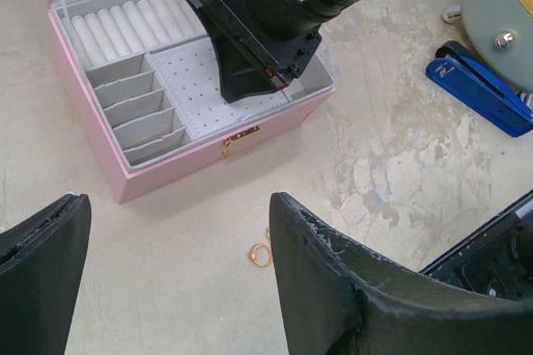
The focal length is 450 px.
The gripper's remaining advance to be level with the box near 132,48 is 25 cm.
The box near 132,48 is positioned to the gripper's left.
